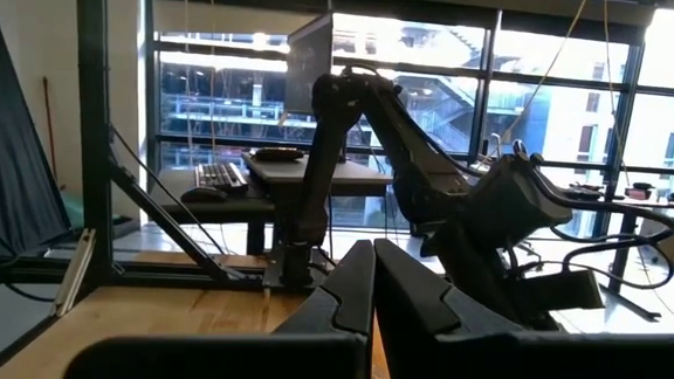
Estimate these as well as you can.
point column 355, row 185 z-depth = 4.2 feet
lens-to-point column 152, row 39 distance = 11.0 feet
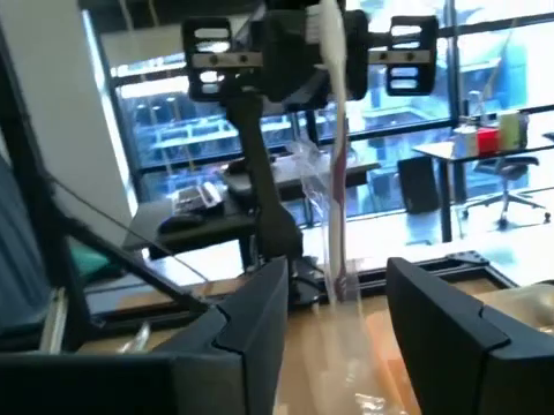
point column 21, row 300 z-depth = 8.7 feet
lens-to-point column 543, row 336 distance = 0.2 feet
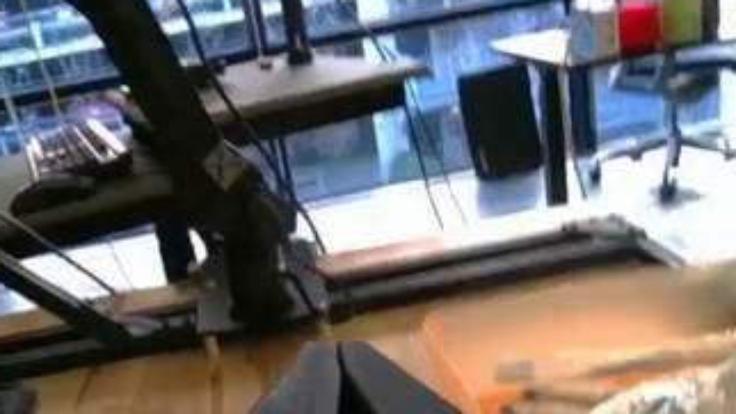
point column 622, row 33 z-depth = 7.6 feet
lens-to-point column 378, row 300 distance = 2.3 feet
